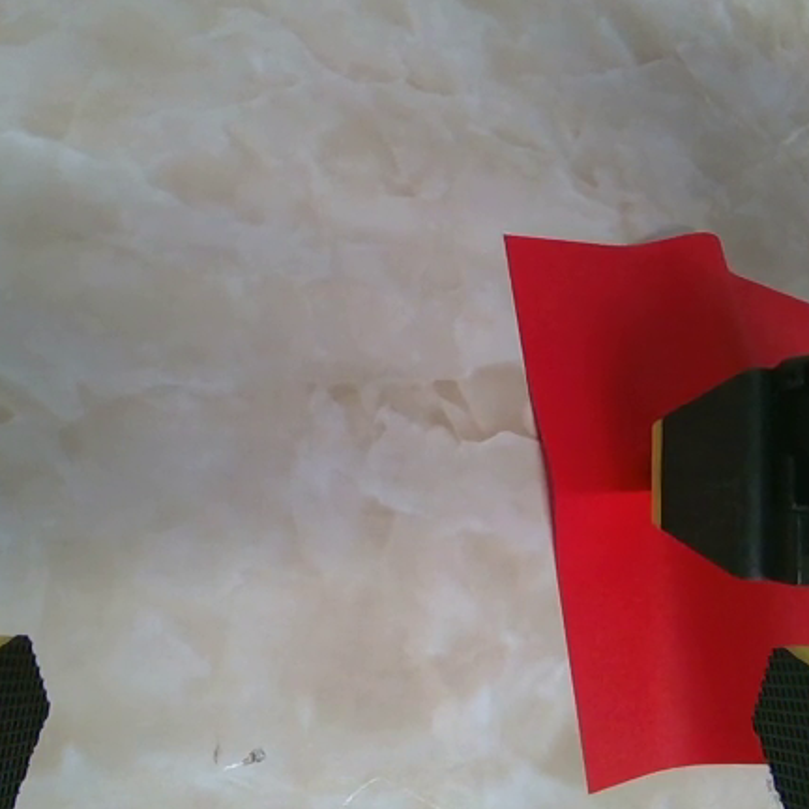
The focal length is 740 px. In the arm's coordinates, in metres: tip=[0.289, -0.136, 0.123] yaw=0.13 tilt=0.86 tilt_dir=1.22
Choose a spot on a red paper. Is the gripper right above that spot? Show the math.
Red paper: pixel (637, 328)
Spot straight below the gripper: (192, 648)
Offset right in the picture: about 0.161 m
Offset up in the picture: about 0.117 m
Picture right, in the arm's axes = (cos(yaw), sin(yaw)) = (cos(0.13), sin(0.13)) = (0.992, 0.130)
Picture up, in the arm's axes = (-sin(yaw), cos(yaw)) = (-0.130, 0.992)
Move = offset right * picture right + offset up * picture up = 0.161 * (0.992, 0.130) + 0.117 * (-0.130, 0.992) = (0.145, 0.137) m
Target = tip + move = (0.289, -0.136) + (0.145, 0.137) = (0.434, 0.001) m
Distance to move = sqrt(0.145^2 + 0.137^2) = 0.199 m
Lined up (within 0.02 m)? 0.199 >= 0.02, so no
